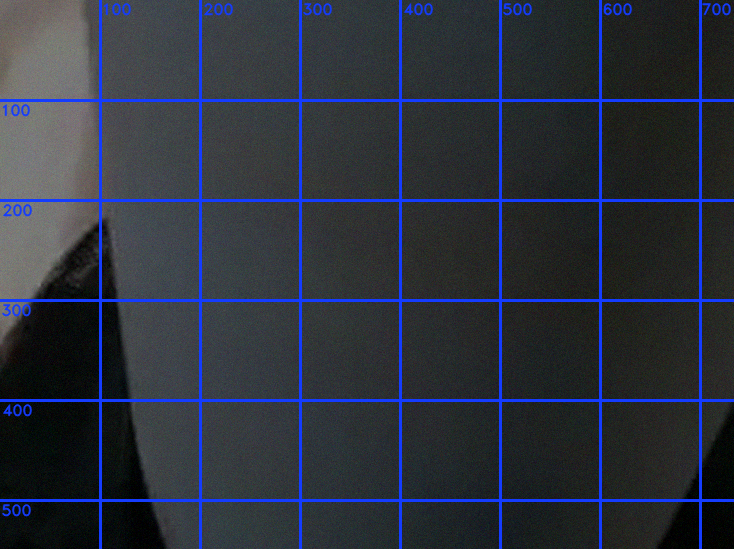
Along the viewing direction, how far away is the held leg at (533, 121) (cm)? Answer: 4.6 centimetres
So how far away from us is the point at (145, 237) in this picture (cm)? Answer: 5.8 centimetres
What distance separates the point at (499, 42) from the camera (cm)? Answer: 4.3 centimetres
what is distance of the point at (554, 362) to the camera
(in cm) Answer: 5.6 centimetres
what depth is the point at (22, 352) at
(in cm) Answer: 7.5 centimetres
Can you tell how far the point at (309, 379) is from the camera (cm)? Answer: 5.7 centimetres
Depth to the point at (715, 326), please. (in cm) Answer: 5.8 centimetres
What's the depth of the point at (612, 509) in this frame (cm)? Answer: 6.8 centimetres
